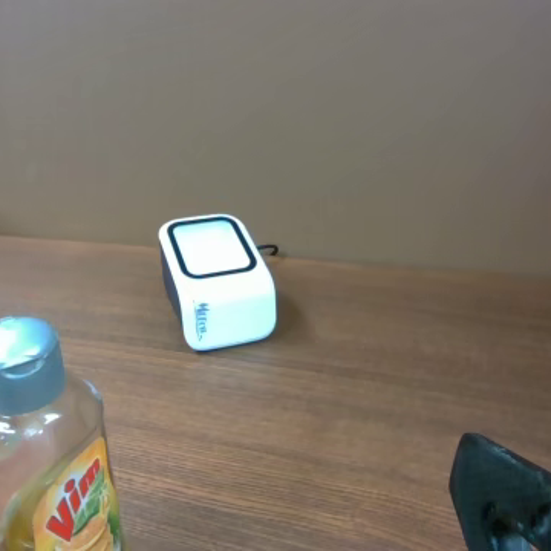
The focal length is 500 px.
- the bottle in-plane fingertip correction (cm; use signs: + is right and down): (-6.5, 9.0)
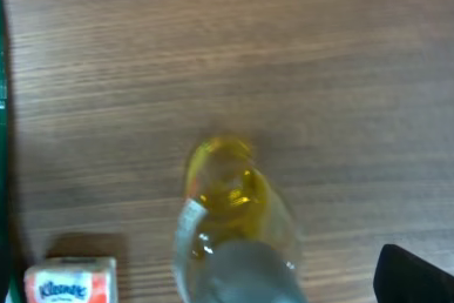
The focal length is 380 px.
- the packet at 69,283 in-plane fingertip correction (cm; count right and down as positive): (-7.7, 11.8)
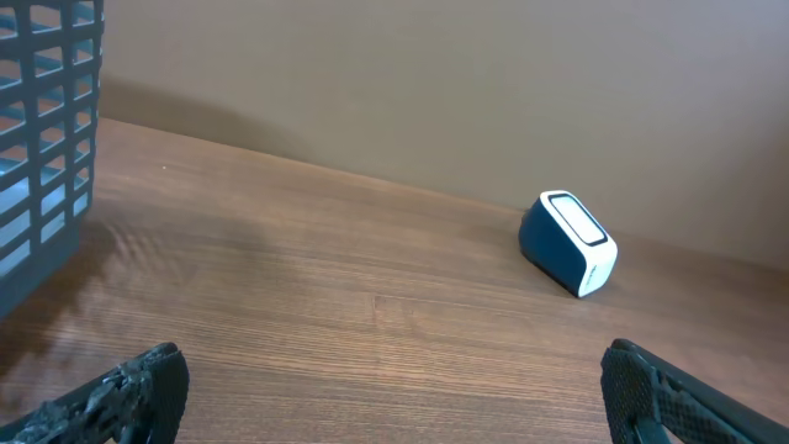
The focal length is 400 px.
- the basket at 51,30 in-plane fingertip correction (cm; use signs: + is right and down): (-18.0, -7.1)
